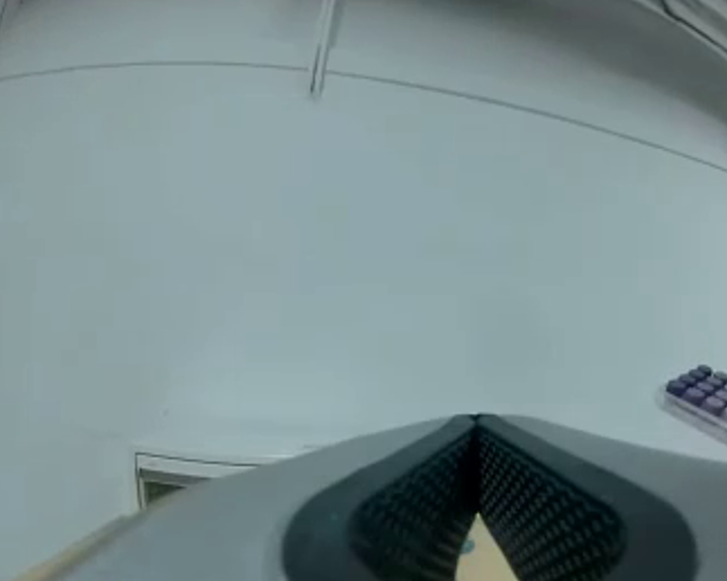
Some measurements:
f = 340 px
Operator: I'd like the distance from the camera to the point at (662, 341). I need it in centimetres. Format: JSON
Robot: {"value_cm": 89.4}
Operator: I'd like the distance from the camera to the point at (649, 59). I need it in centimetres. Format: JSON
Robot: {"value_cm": 124.8}
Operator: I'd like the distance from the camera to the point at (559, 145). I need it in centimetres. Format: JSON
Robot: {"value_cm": 104.2}
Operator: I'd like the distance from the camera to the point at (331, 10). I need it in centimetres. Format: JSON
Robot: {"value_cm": 106.9}
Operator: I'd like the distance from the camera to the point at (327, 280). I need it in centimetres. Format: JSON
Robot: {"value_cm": 90.2}
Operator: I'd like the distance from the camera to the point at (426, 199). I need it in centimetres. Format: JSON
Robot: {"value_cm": 96.3}
